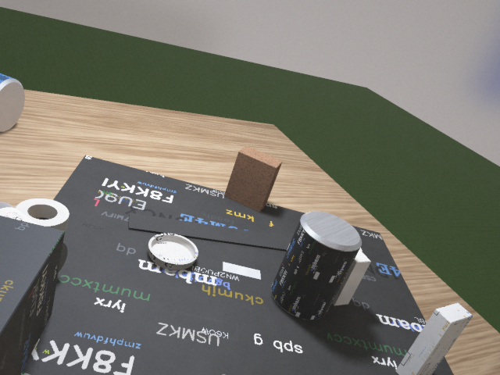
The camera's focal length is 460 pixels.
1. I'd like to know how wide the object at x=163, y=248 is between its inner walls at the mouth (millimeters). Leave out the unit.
55
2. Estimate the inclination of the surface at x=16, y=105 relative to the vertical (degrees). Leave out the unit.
0
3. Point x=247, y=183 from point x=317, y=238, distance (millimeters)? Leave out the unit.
248
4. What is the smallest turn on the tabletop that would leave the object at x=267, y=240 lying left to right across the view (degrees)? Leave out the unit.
12
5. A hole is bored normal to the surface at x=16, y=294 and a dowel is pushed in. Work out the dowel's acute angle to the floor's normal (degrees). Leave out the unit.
0
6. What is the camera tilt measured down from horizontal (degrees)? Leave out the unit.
25
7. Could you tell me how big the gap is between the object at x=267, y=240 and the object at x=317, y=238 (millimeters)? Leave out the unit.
63
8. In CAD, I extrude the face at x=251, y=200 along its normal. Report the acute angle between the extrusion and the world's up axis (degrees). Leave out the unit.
90
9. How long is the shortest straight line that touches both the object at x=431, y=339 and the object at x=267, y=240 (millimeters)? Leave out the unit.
205
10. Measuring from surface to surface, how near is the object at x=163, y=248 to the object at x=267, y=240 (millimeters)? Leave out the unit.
14
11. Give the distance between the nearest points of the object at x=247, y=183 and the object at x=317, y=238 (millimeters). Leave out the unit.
159
